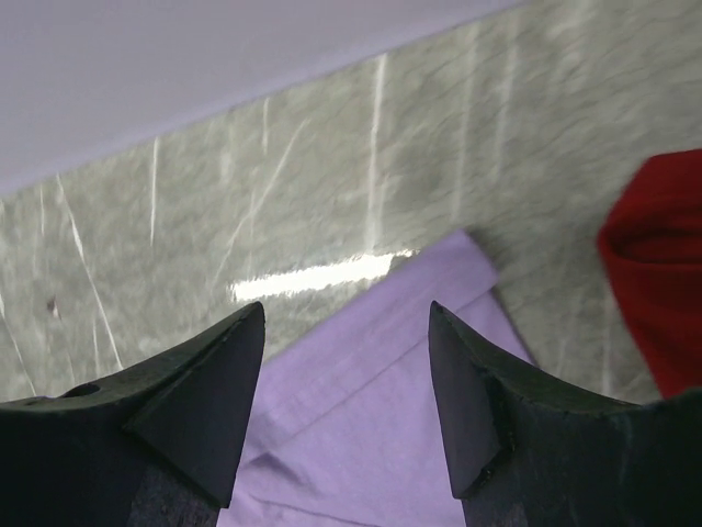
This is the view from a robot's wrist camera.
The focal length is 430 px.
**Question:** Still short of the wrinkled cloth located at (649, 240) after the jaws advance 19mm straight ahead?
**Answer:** yes

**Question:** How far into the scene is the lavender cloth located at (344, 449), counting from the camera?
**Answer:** Somewhere near 243mm.

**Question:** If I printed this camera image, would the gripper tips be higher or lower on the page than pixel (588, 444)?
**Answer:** In the camera image, the gripper tips appear higher than pixel (588, 444).

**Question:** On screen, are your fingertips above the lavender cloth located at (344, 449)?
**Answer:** Yes.

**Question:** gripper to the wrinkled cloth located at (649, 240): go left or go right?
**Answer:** That's right.

